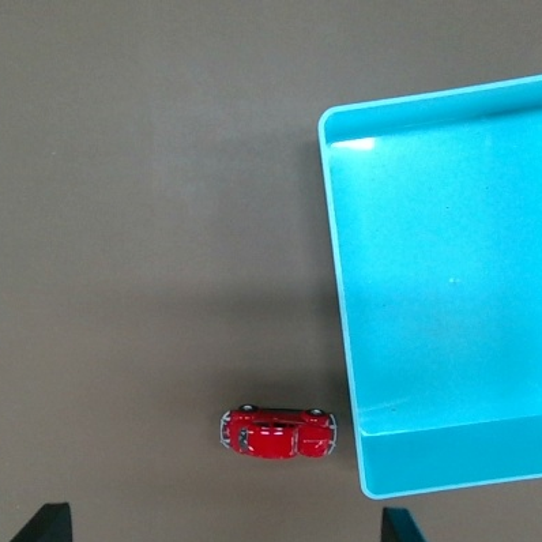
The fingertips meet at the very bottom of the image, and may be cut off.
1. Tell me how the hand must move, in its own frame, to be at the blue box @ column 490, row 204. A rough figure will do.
That's 23 cm right, 14 cm up and 35 cm forward.
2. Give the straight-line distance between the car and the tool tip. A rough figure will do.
The car is 35 cm away.
